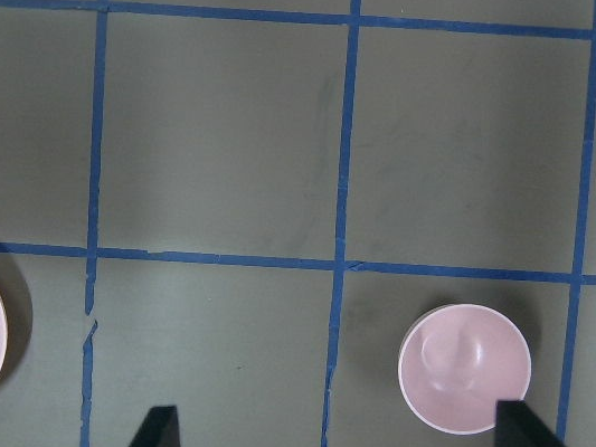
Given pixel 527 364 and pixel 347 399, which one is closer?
pixel 527 364

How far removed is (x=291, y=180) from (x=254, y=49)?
0.131 meters

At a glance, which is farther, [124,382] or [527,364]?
[124,382]

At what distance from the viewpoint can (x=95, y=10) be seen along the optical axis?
501 mm

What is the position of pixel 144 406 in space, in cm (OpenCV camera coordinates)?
(-15.4, 18.4, 51.8)

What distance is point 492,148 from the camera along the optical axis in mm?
509

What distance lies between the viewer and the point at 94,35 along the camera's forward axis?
50.2 cm

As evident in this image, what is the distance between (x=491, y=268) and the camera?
1.691 feet

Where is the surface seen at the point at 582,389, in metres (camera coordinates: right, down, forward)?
(0.286, 0.167, 0.521)

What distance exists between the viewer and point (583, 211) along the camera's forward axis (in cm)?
51.2

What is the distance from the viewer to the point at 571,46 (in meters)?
0.504

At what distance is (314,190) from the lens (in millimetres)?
510

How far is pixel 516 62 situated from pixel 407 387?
1.084ft

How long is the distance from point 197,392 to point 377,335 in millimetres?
189

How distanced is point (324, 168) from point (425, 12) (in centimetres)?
17.8

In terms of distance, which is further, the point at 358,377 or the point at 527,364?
the point at 358,377

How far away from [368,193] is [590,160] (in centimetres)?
22.0

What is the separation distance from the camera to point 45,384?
0.516 metres

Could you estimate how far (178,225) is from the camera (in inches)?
20.10

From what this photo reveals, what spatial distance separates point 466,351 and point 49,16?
1.718ft

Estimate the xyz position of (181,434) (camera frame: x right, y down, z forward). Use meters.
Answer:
(-0.117, 0.212, 0.520)
